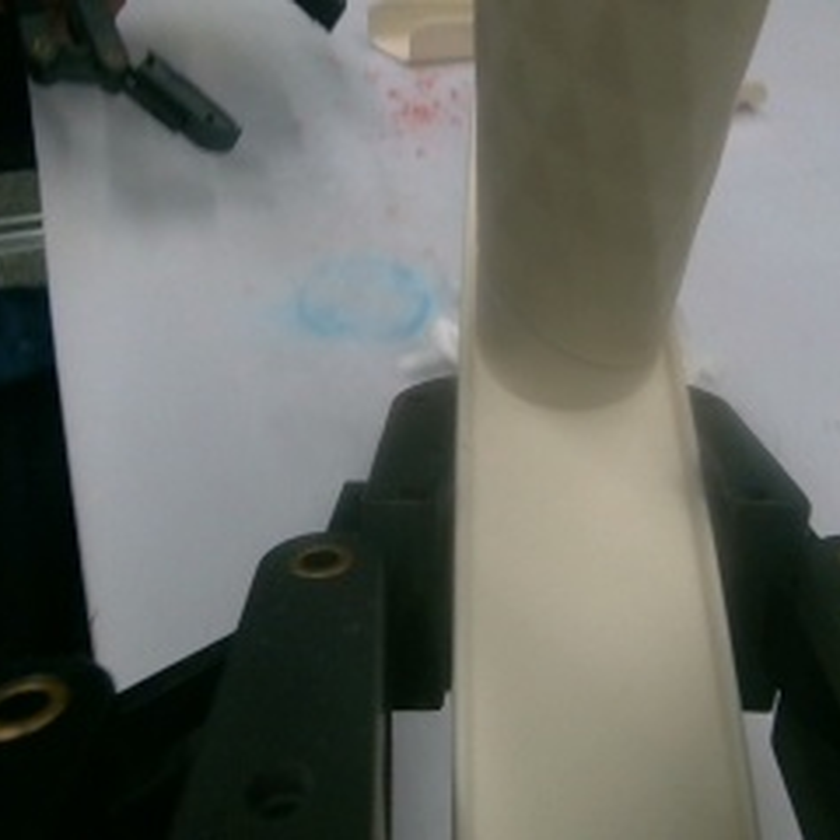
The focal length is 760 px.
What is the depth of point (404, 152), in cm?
34.2
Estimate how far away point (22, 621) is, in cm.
24.1
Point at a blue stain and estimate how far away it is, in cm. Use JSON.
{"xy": [365, 299], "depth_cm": 28.3}
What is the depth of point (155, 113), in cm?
28.3
